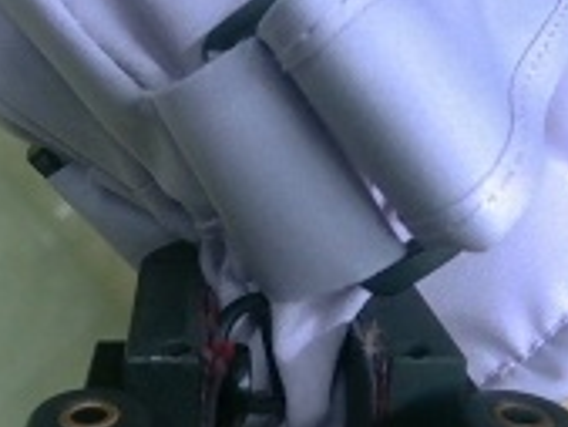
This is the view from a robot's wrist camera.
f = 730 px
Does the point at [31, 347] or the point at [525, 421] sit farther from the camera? The point at [31, 347].
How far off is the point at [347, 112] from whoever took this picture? Approximately 3.0 inches.
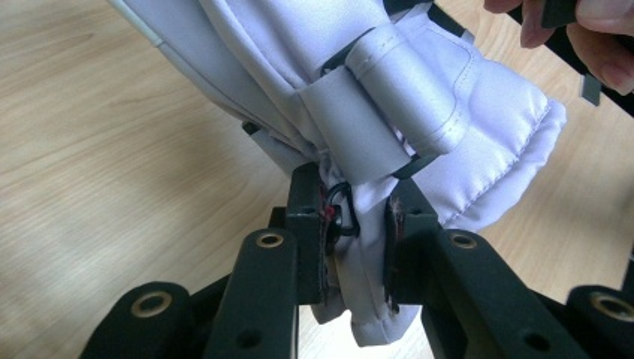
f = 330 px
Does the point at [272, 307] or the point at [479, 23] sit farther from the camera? The point at [479, 23].
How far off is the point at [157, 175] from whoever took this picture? Approximately 7.8 inches.
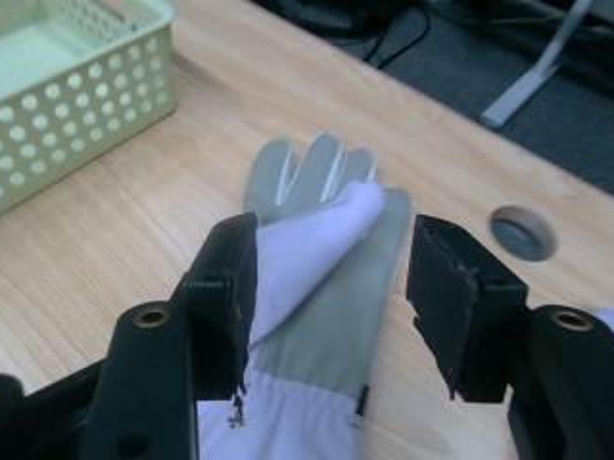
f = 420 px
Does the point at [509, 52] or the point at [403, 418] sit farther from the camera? The point at [509, 52].
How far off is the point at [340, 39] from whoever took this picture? Approximately 60.1 inches.
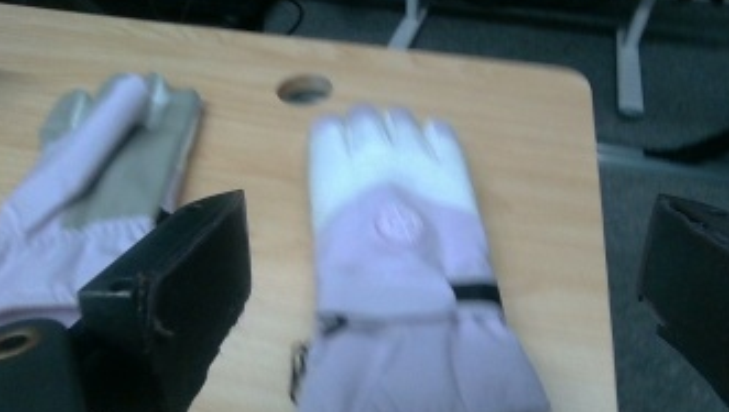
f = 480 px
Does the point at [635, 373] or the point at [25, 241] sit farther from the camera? The point at [635, 373].
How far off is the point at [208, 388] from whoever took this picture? Approximately 10.0 inches.
